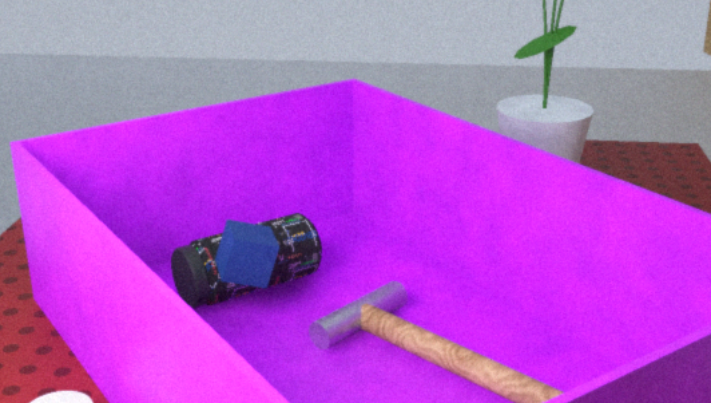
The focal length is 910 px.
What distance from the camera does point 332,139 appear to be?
1082 millimetres

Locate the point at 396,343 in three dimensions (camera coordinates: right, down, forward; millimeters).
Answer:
(37, 129, 833)

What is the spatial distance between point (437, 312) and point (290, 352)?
158 mm

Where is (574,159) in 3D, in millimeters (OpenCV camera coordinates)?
(277, -53, 1155)

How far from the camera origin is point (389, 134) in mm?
1033

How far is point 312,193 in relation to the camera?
1090 millimetres

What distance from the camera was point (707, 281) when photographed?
715 millimetres

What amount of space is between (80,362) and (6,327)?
0.364 ft

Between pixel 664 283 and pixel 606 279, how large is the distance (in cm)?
6.4

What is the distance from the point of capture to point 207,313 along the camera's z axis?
0.90m

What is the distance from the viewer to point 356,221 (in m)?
1.11

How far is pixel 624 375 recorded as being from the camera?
0.51 m

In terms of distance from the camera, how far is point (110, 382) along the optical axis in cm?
75.5

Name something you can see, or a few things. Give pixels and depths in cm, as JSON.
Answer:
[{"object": "jar", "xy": [206, 276], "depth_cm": 88.0}, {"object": "block", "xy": [246, 253], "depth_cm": 84.3}, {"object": "hammer", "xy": [427, 346], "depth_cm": 80.8}]

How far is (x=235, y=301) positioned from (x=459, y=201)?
0.25 meters
